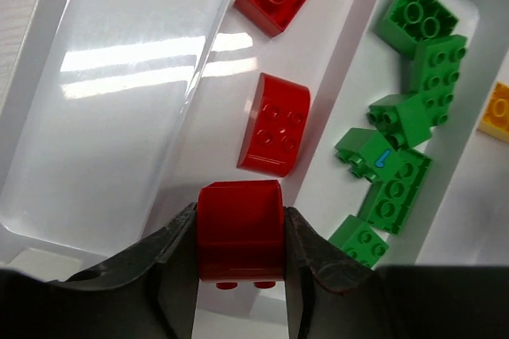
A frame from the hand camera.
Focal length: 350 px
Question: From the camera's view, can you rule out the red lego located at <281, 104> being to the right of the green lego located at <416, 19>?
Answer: yes

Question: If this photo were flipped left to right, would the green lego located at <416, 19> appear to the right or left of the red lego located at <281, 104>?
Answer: left

